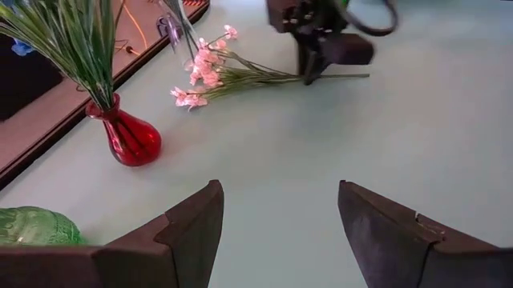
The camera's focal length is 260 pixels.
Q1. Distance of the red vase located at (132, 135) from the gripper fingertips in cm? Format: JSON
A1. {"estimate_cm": 29.8}

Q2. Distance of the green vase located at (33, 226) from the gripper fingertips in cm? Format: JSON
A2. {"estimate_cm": 27.8}

